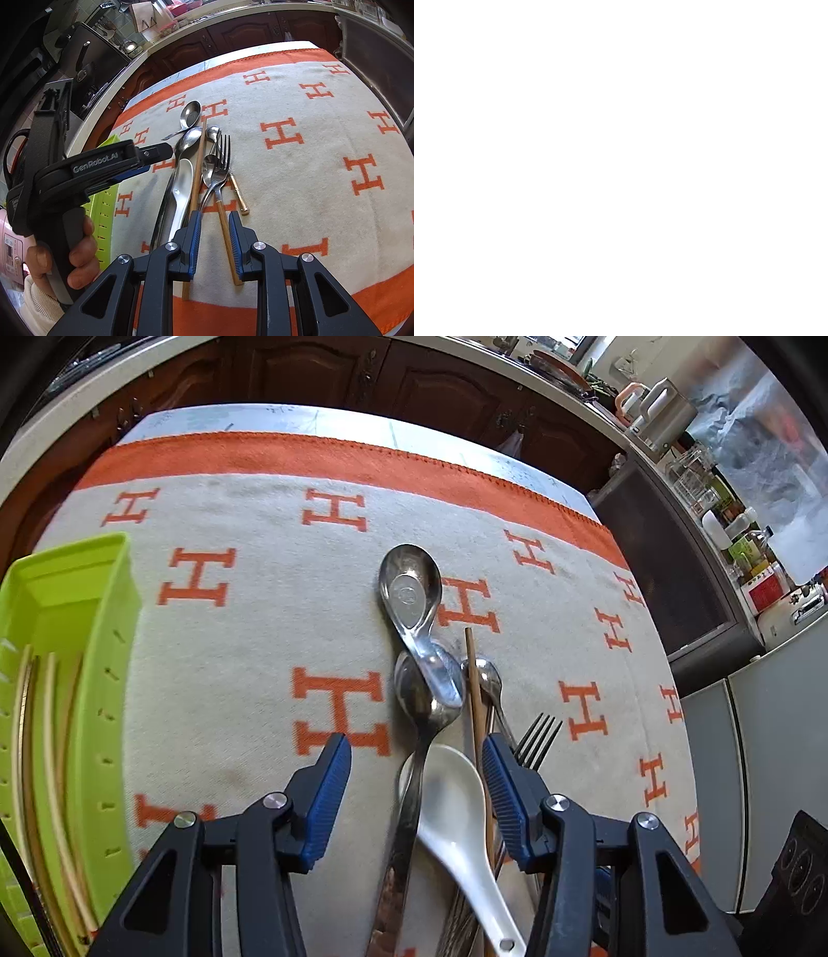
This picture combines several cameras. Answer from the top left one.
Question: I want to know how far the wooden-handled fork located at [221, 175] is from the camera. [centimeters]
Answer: Its depth is about 18.4 cm.

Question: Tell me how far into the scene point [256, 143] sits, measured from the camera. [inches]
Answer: About 7.4 in from the camera.

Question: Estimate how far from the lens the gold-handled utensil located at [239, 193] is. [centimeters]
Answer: Close to 16.5 cm.

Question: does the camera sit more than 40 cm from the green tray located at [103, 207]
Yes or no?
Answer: no

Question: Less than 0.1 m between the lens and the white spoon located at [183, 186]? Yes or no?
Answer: no

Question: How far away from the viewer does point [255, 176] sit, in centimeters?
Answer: 17.1 cm or so.

